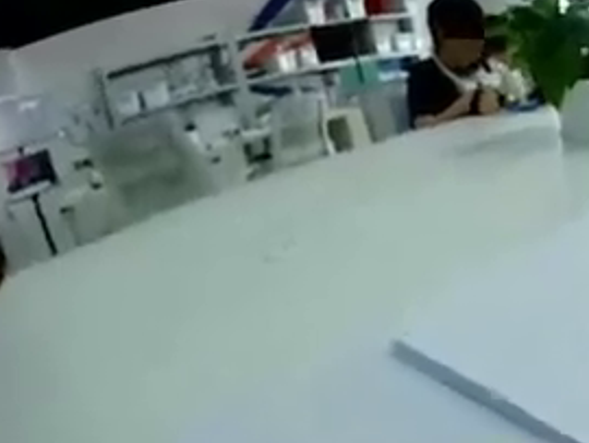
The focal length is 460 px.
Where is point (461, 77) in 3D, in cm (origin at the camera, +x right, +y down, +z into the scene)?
(63.2, -56.9, 164.1)

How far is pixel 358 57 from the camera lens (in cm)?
430.8

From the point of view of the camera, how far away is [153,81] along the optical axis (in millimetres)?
4895

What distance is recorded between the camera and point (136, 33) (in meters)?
4.781

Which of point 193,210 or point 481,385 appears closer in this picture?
point 481,385

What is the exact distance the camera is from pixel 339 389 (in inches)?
11.06

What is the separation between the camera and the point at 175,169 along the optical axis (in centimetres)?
168.8

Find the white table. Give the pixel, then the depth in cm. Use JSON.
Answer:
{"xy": [241, 339], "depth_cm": 38.2}

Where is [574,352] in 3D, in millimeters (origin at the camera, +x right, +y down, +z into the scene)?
(177, 77, 243)

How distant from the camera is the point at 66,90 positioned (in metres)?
4.541

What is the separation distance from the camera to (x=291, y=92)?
18.123ft

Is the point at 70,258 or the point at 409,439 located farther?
the point at 70,258

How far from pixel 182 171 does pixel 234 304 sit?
4.302 feet

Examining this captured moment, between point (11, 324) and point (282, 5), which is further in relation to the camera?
point (282, 5)

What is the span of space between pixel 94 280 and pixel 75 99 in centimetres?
466.1

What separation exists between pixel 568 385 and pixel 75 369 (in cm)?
41.9

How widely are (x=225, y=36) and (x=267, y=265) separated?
5.230 m

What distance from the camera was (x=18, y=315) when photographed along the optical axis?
2.102 ft

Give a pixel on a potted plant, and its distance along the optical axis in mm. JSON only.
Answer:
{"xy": [579, 42], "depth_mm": 688}
